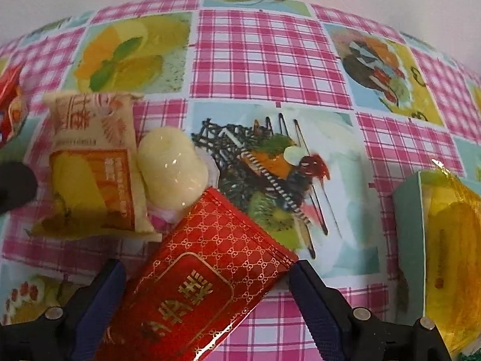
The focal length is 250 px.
Input: how wide the pale round snack at (170,167) is?
[A] 2.9 centimeters
[B] 4.7 centimeters
Output: [A] 2.9 centimeters
Input: Tell me how long the pale round snack at (170,167) is, end to end.
[A] 4.2 centimeters
[B] 2.3 centimeters
[C] 0.7 centimeters
[D] 1.3 centimeters
Output: [A] 4.2 centimeters
Input: Next: the counter at (266,56) or the beige roll packet at (94,167), which is closer to the camera?
[A] the counter
[B] the beige roll packet
Output: [B] the beige roll packet
Input: Measure how far the pale round snack at (170,167) and the light green box at (410,228) are from each other.
[A] 12.9 centimeters
[B] 8.2 centimeters
Output: [A] 12.9 centimeters
